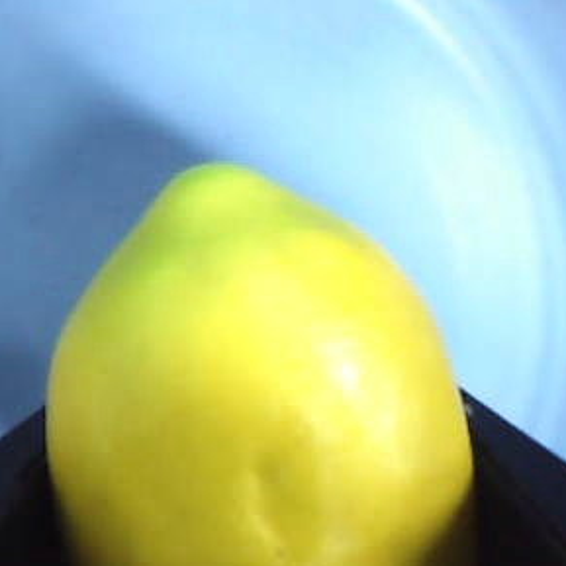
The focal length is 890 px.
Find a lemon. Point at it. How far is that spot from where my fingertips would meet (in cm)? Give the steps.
Where the fingertips would meet: pixel (262, 414), depth ≈ 13.3 cm
Lemon: pixel (259, 449), depth ≈ 9.5 cm
Ahead = object depth − fingertip depth = 9.5 − 13.3 = -3.8 cm
Right of the fingertips ≈ 0.0 cm
Down from the fingertips ≈ -0.4 cm
Straight-line distance = √(ahead² + right² + down²) = √((-3.8)² + 0.0² + (-0.4)²) = 3.8 cm
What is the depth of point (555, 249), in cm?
20.3
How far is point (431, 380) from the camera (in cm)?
10.5
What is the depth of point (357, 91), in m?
0.20
